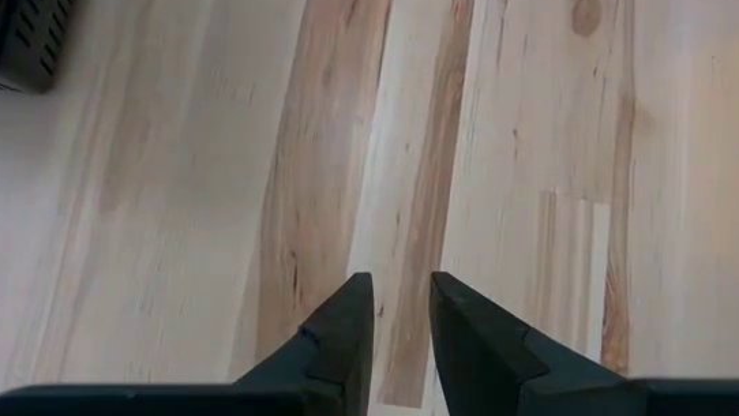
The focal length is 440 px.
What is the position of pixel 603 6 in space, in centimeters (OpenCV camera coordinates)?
(13.3, -11.5, 25.3)

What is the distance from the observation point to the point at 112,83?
0.669ft

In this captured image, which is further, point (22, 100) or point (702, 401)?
point (22, 100)

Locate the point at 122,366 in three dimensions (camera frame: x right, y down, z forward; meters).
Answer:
(-0.105, 0.067, 0.182)

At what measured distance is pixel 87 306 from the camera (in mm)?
185

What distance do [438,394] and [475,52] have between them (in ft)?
0.57

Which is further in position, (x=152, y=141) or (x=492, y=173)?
(x=492, y=173)

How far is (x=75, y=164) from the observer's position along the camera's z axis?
195 millimetres

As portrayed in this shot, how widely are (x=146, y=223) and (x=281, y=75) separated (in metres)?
0.09

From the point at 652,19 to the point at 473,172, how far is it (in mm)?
147

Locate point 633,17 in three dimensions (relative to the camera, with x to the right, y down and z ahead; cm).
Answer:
(15.1, -10.9, 25.5)

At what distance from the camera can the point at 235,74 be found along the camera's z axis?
0.21 m

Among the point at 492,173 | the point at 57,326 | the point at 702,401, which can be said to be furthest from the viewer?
the point at 492,173

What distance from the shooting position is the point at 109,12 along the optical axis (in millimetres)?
210

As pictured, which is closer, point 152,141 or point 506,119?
point 152,141

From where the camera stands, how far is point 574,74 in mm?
242

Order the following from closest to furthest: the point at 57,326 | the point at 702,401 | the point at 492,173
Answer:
the point at 702,401, the point at 57,326, the point at 492,173

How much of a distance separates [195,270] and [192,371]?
0.04 m

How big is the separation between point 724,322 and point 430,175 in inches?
6.86

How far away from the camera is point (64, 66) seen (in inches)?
7.96

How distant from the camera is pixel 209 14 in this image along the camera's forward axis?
21.7 cm

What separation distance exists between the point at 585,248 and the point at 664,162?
7.0 centimetres

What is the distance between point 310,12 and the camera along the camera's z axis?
0.739 ft
